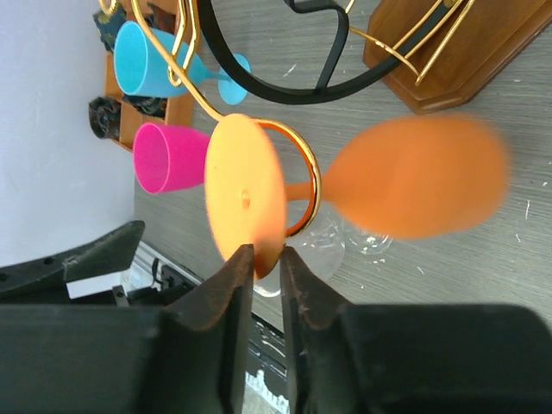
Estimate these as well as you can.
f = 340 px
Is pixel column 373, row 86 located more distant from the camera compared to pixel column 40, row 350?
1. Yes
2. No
1
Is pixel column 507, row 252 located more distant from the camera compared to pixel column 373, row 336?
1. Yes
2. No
1
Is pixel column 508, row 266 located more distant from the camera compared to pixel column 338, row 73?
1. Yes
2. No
2
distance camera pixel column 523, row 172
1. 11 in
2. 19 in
1
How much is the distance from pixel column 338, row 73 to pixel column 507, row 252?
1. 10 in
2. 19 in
1
